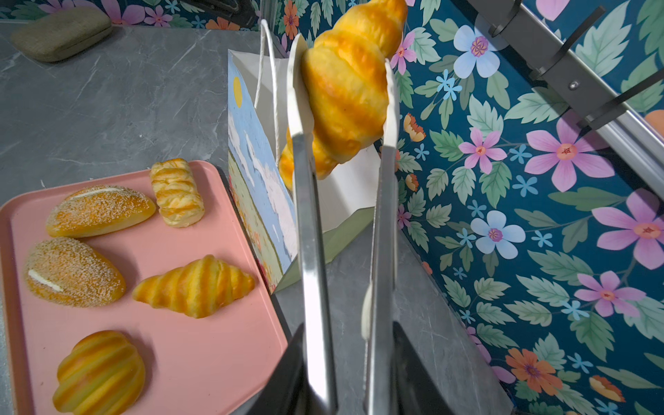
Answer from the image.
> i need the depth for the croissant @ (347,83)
14 centimeters
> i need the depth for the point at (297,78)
13 centimeters
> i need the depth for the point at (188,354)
32 centimeters
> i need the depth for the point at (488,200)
42 centimeters
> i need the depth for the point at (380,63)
15 centimeters
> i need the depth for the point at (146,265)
35 centimeters
